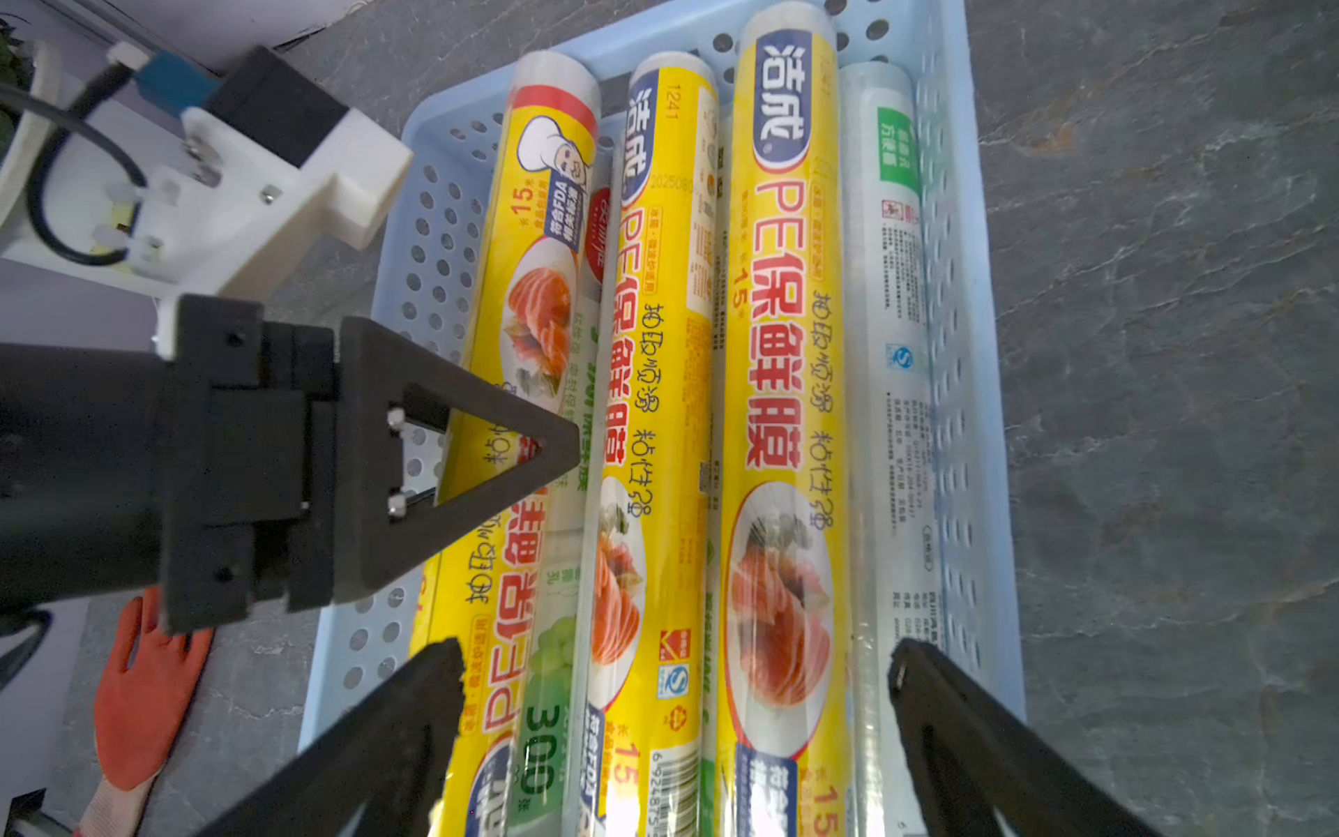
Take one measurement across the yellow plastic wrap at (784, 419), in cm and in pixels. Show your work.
Real span ≈ 3.8 cm
Opposite edges: (724, 418), (844, 421)
Span in pixels = √((844 - 724)² + (421 - 418)²) = 120 px
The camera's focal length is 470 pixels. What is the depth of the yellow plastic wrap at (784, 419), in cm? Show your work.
Distance from the camera = focal length · real span / span in pixels = 470 · 3.8 / 120 = 14.9 cm
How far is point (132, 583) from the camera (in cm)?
9.6
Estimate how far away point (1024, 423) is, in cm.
18.8
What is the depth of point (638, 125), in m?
0.189
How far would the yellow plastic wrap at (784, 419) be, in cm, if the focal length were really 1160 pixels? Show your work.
Distance from the camera = focal length · real span / span in pixels = 1160 · 3.8 / 120 = 36.7 cm
